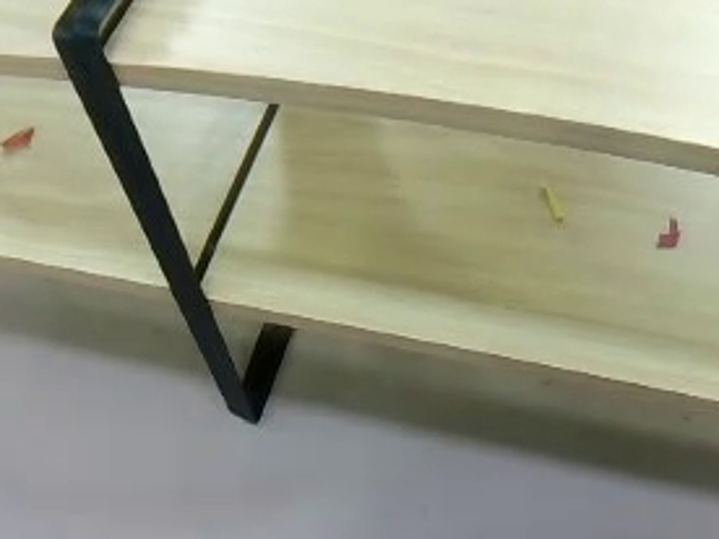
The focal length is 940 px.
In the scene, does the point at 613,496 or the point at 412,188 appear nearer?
the point at 412,188

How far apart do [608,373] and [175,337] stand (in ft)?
1.16

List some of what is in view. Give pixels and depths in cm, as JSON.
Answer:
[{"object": "shelves", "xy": [527, 19], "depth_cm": 37.1}]

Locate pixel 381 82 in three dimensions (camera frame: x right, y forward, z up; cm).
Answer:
(0.9, 35.8, 7.2)

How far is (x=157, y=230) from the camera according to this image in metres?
0.47

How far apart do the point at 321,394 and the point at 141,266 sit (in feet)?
0.59

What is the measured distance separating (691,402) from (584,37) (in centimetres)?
20.9

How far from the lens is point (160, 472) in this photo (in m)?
0.64

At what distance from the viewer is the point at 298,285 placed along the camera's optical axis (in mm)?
523

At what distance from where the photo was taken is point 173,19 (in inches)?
15.34

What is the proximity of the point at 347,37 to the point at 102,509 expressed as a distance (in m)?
0.41

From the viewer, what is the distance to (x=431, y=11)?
0.38m

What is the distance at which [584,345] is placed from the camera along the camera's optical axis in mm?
484

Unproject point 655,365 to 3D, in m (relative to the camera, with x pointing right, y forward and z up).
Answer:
(0.154, 0.474, -0.048)

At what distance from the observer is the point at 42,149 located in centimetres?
61.1

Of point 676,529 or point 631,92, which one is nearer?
point 631,92

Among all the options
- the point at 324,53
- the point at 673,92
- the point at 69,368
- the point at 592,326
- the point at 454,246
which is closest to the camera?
the point at 673,92

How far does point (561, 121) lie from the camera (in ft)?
1.12
